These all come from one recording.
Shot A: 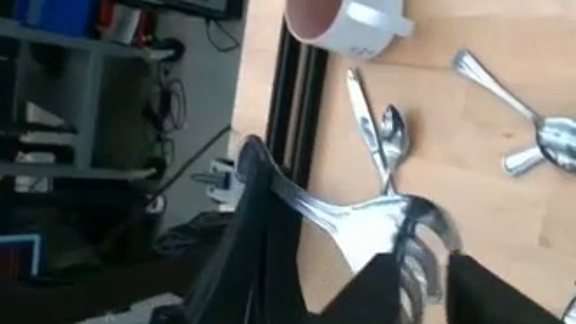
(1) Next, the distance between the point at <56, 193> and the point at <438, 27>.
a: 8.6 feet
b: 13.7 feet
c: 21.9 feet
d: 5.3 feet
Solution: a
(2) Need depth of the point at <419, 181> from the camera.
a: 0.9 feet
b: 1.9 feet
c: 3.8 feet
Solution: b
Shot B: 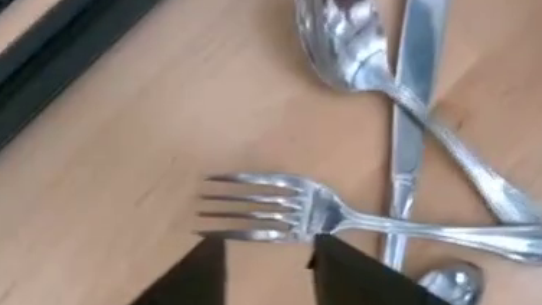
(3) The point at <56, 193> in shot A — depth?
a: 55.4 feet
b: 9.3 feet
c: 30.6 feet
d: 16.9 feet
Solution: b
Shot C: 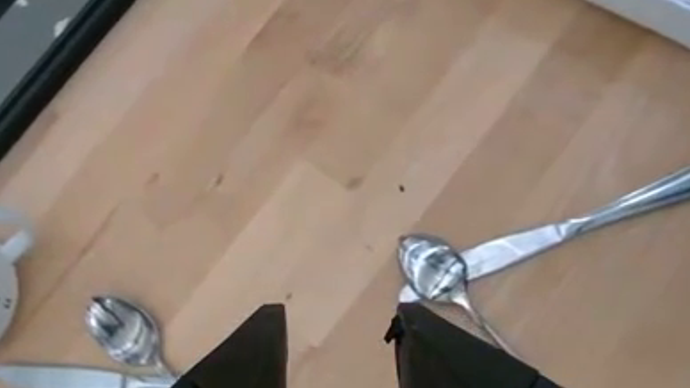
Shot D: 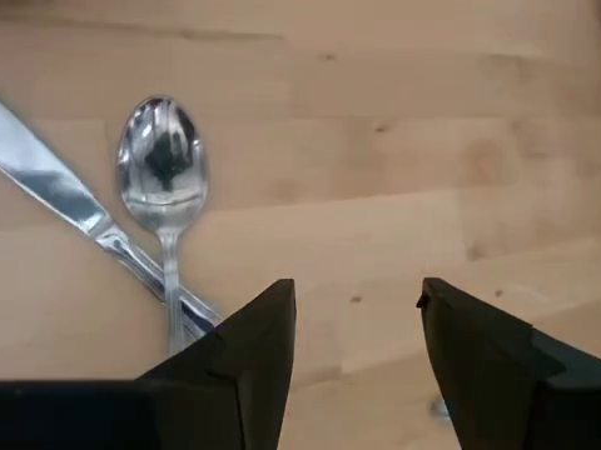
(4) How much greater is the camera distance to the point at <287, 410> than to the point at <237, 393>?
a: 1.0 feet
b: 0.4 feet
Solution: b
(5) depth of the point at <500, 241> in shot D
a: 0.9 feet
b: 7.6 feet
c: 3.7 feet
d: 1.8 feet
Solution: a
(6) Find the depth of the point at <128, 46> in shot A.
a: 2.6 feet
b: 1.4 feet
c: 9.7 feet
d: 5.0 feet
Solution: c
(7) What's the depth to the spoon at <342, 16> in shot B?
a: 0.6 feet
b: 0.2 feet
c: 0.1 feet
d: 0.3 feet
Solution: a
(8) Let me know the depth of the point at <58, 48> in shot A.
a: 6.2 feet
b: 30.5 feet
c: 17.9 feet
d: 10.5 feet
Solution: d
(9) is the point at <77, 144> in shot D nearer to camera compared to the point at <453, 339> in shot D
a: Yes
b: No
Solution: b
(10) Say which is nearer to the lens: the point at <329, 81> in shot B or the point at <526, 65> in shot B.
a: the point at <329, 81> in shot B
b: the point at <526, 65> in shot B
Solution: a
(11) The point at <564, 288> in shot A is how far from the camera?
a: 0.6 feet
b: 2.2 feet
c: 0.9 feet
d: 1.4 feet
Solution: d
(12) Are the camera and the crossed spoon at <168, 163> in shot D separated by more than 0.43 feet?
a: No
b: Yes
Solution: b
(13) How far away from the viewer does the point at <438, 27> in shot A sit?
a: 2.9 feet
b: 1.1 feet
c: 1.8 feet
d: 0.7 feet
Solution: c
